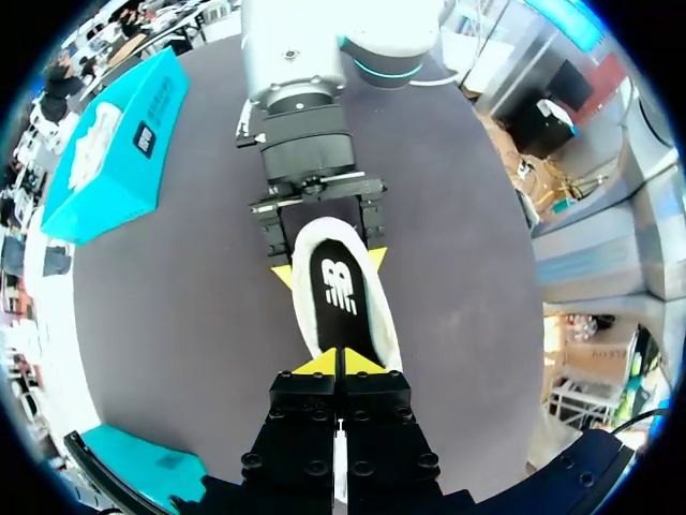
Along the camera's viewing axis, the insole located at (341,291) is 23.5 cm out.
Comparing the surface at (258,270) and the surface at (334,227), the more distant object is the surface at (258,270).
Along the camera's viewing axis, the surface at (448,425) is 24.9 cm out.
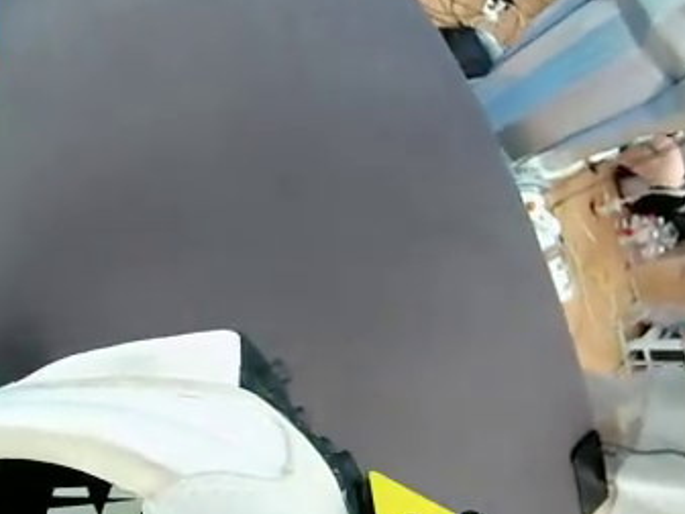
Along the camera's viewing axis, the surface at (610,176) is 193.6 cm out.
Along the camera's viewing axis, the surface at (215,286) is 43.9 cm out.
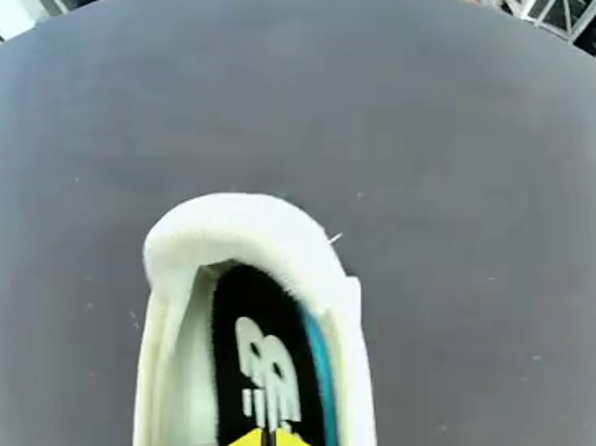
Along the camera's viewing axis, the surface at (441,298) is 18.6 cm out.
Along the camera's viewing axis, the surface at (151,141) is 21.9 cm out.
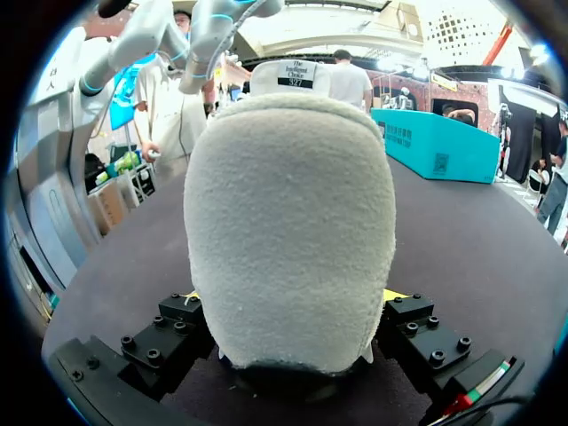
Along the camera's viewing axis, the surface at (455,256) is 14.2 cm out.
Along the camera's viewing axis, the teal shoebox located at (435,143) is 27.6 cm out.
